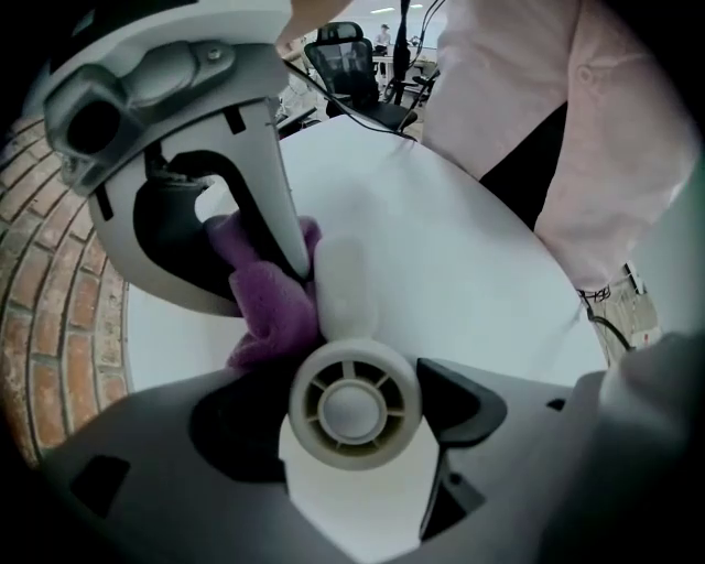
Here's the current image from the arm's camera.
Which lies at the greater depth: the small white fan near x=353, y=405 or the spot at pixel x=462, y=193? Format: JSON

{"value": "spot at pixel x=462, y=193"}

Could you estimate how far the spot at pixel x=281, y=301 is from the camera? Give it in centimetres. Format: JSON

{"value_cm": 7}

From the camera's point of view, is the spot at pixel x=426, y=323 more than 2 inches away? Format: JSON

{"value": true}

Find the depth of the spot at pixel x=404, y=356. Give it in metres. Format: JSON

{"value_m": 0.11}

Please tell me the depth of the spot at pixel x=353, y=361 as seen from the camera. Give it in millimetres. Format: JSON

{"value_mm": 83}

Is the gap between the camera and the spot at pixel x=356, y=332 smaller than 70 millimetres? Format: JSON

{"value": false}

